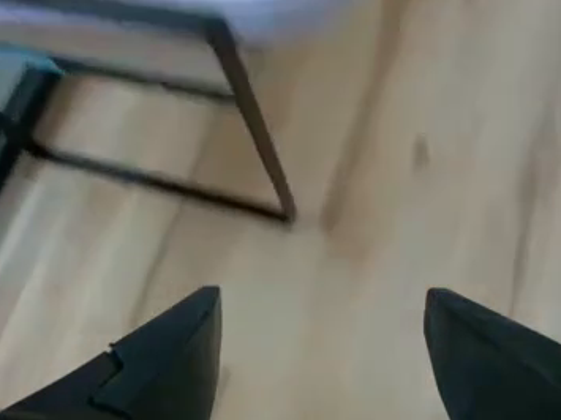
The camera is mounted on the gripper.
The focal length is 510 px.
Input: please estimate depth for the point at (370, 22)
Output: It's 0.374 m away.
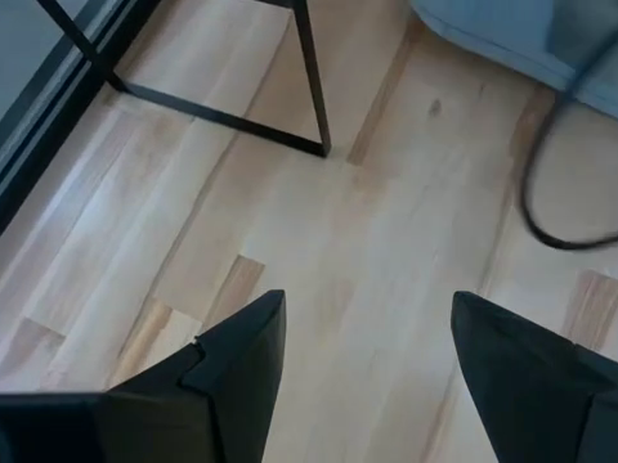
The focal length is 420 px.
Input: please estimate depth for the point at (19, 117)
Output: It's 0.353 m away.
